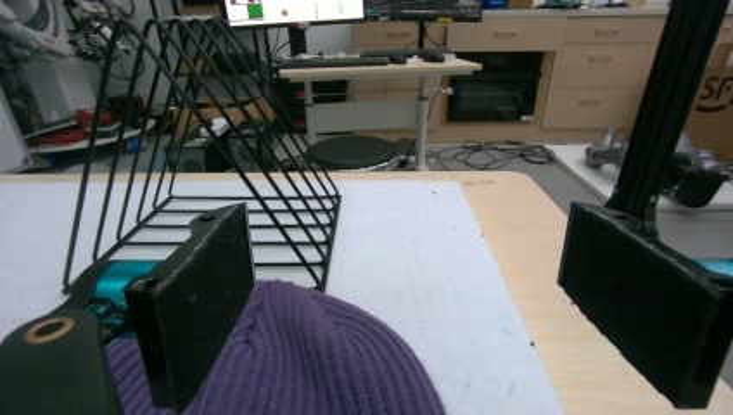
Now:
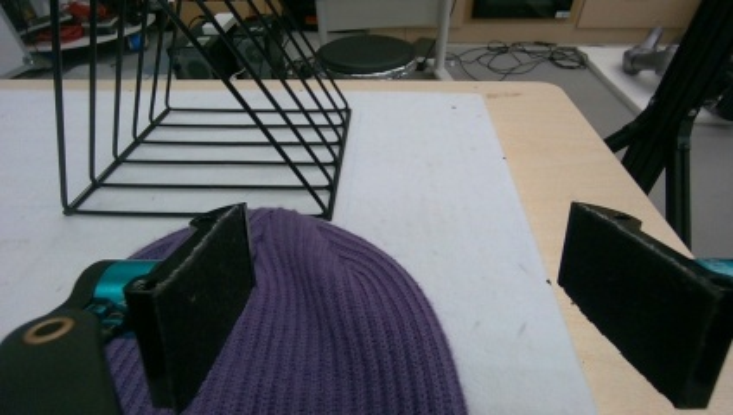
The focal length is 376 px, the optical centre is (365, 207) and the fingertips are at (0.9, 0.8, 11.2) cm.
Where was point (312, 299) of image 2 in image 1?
[308, 361]
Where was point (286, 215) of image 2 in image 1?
[282, 286]
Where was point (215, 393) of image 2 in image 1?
out of view
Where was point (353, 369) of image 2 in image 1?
out of view
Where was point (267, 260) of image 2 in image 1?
[264, 327]
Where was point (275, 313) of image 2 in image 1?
[272, 377]
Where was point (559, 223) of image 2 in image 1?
[538, 293]
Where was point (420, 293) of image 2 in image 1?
[412, 353]
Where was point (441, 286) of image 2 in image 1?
[431, 350]
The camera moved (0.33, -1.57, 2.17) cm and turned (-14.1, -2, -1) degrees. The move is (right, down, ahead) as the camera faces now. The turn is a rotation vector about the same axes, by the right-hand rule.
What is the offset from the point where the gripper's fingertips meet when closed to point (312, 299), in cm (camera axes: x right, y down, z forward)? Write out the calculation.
Match in image 1: (308, 361)
Lens distortion: small
With the camera's turn undone = (308, 361) rotated by (14.1, 2, 1) degrees = (323, 260)
Disparity in y = 260 − 299 = -39 px
Pixels from centre = 260 − 207 = 53 px
Depth = (focal length × move down − pixels from centre × move ahead) ÷ disparity = (376 × (-1.57) − 53 × 2.17) ÷ (-39) = (-590.32 − 115.01) ÷ (-39) = -705.33 ÷ (-39) = 18.1 cm
Right of the camera = (x − centre x) × depth ÷ focal length = (312 − 365) × 18.1 ÷ 376 = -2.6 cm
Down from the camera = (y − centre y) × depth ÷ focal length = (299 − 207) × 18.1 ÷ 376 = 4.4 cm
Offset = (right, down, depth) − fingertips = (-2.6, 4.4, 18.1) − (0.9, 0.8, 11.2) = (-3.5, 3.6, 6.9) cm
If I closed now, would that point be between the fingertips? no
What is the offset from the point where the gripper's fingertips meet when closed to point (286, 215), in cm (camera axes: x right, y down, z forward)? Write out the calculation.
Match in image 1: (282, 286)
Lens distortion: small
With the camera's turn undone = (282, 286) rotated by (14.1, 2, 1) degrees = (297, 191)
Disparity in y = 191 − 215 = -24 px
Pixels from centre = 191 − 207 = -16 px
Depth = (focal length × move down − pixels from centre × move ahead) ÷ disparity = (376 × (-1.57) − (-16) × 2.17) ÷ (-24) = (-590.32 − (-34.72)) ÷ (-24) = -555.6 ÷ (-24) = 23.2 cm
Right of the camera = (x − centre x) × depth ÷ focal length = (286 − 365) × 23.2 ÷ 376 = -4.9 cm
Down from the camera = (y − centre y) × depth ÷ focal length = (215 − 207) × 23.2 ÷ 376 = 0.5 cm
Offset = (right, down, depth) − fingertips = (-4.9, 0.5, 23.2) − (0.9, 0.8, 11.2) = (-5.8, -0.3, 12.0) cm
If I closed now, would that point be between the fingertips? no
